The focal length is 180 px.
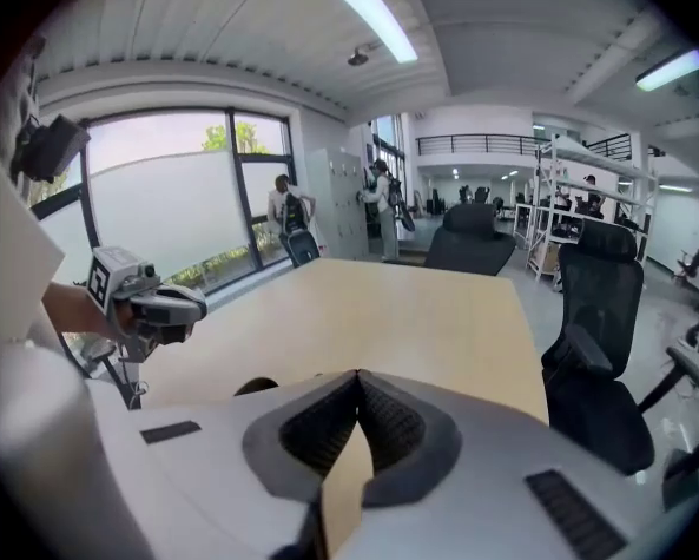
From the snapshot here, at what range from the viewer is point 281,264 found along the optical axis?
246.2cm

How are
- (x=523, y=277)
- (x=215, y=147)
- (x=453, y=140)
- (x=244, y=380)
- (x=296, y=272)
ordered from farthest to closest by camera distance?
1. (x=453, y=140)
2. (x=523, y=277)
3. (x=215, y=147)
4. (x=296, y=272)
5. (x=244, y=380)

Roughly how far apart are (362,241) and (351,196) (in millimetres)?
801

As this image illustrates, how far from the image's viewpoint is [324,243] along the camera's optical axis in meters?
2.72

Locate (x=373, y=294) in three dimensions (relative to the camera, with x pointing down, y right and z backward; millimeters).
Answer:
(49, 80, -602)

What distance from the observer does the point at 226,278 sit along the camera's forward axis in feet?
6.72

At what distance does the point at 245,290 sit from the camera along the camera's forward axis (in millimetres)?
1982

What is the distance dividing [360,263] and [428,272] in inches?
13.47

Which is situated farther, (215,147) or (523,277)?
(523,277)

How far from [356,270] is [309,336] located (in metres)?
0.43

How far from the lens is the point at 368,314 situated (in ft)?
1.65

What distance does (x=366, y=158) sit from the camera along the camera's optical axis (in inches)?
135.06

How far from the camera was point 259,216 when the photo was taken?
220.6 cm

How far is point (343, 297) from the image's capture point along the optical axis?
60.7 cm

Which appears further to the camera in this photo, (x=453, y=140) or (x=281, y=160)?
(x=453, y=140)

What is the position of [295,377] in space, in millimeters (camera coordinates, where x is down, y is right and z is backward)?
(203, -115, -337)

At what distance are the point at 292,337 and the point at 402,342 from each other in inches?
11.04

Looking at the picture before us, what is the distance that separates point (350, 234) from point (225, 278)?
6.210ft

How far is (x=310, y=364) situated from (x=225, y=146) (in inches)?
102.07

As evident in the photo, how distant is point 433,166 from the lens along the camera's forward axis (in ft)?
12.87

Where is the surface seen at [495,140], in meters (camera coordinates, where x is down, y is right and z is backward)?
(-3.637, 3.696, -3.065)

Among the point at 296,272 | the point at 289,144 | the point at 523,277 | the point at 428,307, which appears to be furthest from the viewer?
the point at 289,144

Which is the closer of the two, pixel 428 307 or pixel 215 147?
pixel 428 307
